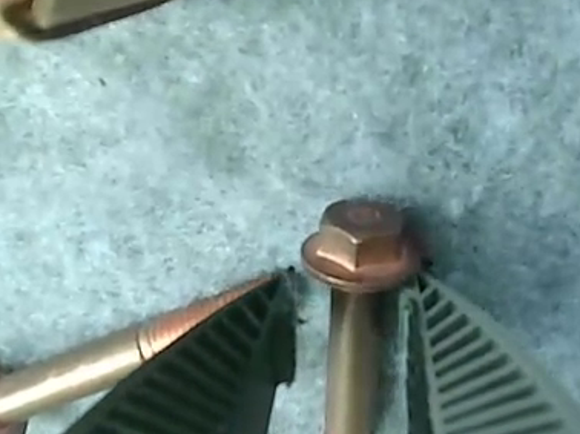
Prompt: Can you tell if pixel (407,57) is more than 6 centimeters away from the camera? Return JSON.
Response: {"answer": true}

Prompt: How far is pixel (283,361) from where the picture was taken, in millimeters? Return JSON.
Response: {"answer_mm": 122}

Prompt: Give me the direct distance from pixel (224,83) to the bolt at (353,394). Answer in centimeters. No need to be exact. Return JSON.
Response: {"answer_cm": 6}

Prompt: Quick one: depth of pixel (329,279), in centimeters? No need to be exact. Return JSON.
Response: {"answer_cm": 12}

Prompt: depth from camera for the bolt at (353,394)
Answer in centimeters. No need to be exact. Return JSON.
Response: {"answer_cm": 13}

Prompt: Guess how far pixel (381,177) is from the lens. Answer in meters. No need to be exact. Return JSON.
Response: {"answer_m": 0.12}

